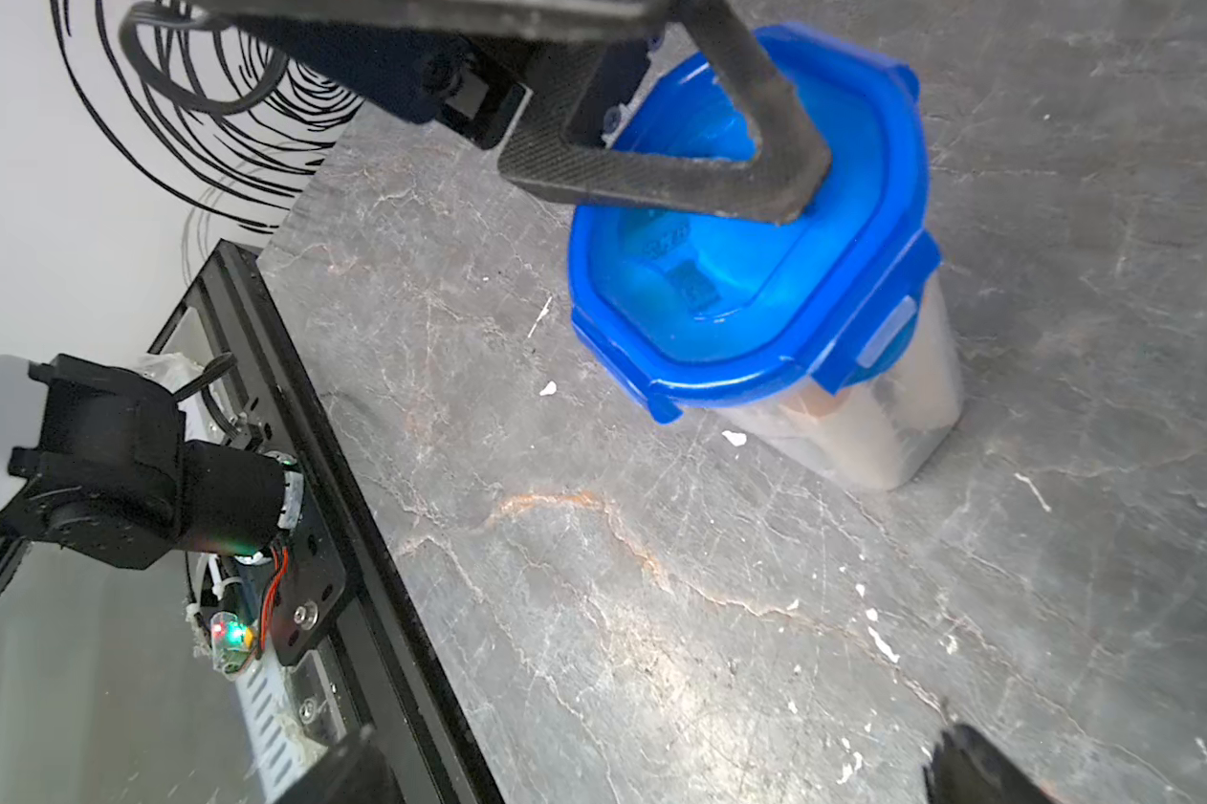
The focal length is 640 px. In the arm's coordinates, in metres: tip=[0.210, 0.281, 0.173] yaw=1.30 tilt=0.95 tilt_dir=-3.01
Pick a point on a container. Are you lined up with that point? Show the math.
Container: pixel (785, 327)
Going straight down, the gripper lands at: (891, 709)
Error right in the image ≈ 0.017 m, ignoring height (the point only appears left of the landing spot because of the viewpoint)
Error up in the image ≈ 0.071 m
Image right, in the arm's axes = (cos(yaw), sin(yaw)) = (cos(1.30), sin(1.30)) = (0.267, 0.964)
Image up, in the arm's axes = (-sin(yaw), cos(yaw)) = (-0.964, 0.267)
Move = error right × image right + error up × image up = 0.017 × (0.267, 0.964) + 0.071 × (-0.964, 0.267) = (-0.064, 0.035) m
Target = tip + move = (0.210, 0.281) + (-0.064, 0.035) = (0.146, 0.316) m
Distance to move = √((-0.064)² + 0.035²) = 0.073 m
Lined up (within 0.02 m)? 0.073 ≥ 0.02, so no
